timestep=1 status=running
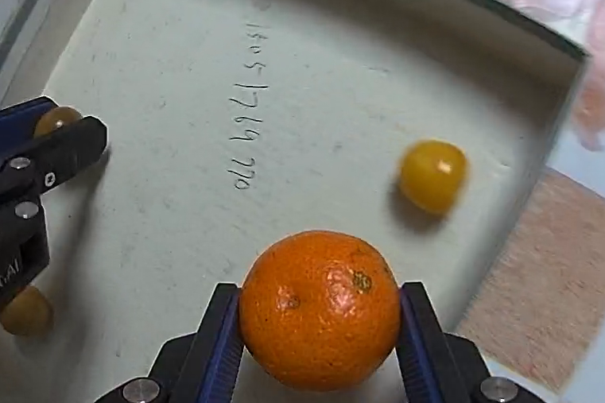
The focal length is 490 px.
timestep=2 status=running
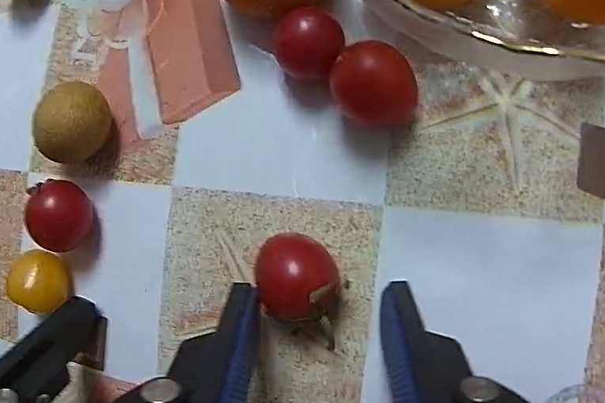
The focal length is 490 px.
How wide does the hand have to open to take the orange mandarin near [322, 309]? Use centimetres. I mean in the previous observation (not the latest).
3.5 centimeters.

